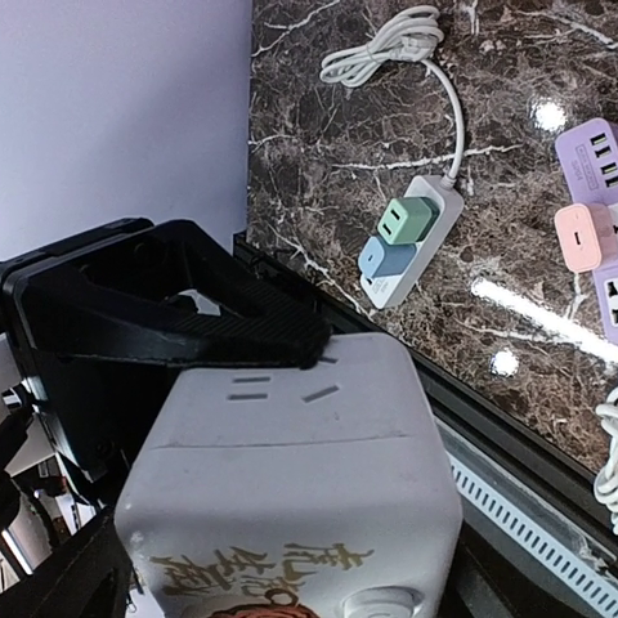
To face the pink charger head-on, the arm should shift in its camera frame up.
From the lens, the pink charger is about twenty-two centimetres away.
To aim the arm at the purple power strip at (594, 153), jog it twenty-two centimetres right and eight centimetres up.
